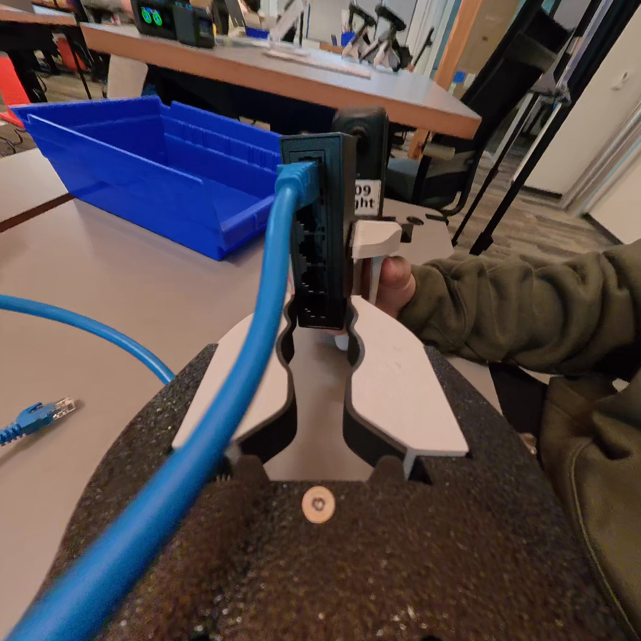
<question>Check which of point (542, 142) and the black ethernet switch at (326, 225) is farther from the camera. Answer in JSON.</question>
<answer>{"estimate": "point (542, 142)"}</answer>
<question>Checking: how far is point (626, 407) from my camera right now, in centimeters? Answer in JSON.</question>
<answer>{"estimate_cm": 21.4}</answer>
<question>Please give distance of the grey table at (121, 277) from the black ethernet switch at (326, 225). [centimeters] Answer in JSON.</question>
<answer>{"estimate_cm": 29.1}</answer>
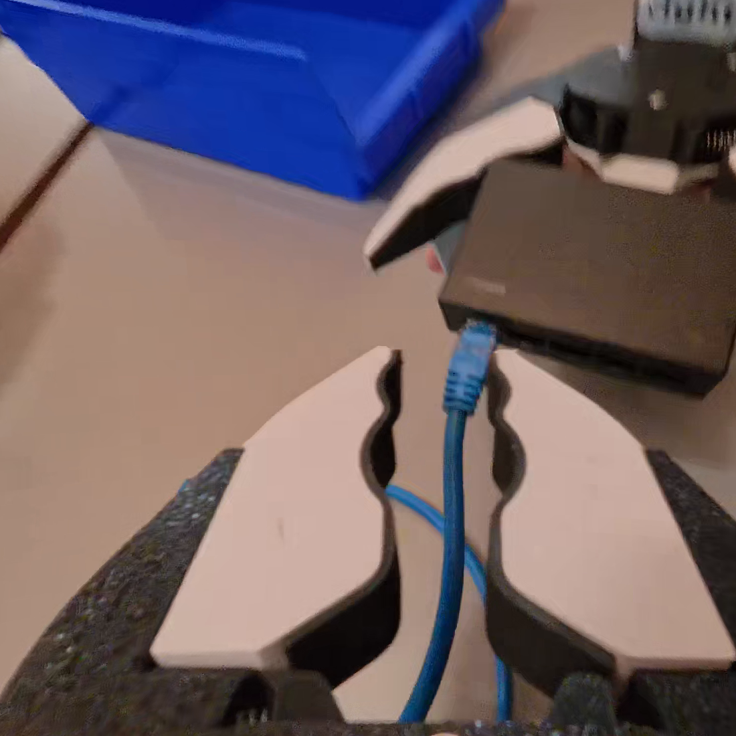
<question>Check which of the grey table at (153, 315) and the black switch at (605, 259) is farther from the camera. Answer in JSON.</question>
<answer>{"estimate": "grey table"}</answer>
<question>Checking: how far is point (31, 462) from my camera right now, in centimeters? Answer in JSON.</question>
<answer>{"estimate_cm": 32.0}</answer>
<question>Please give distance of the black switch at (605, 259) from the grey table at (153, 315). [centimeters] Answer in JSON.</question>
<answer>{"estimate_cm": 28.9}</answer>
